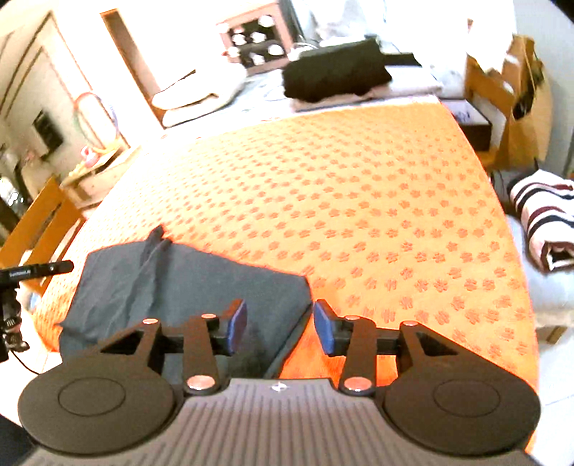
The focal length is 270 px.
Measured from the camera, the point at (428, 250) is 22 centimeters away.
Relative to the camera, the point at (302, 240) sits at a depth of 28 centimeters.
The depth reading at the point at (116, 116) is 241 centimeters.
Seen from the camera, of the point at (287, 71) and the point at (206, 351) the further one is the point at (287, 71).
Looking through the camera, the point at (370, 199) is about 29 centimeters away.
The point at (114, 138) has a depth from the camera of 266 centimeters.
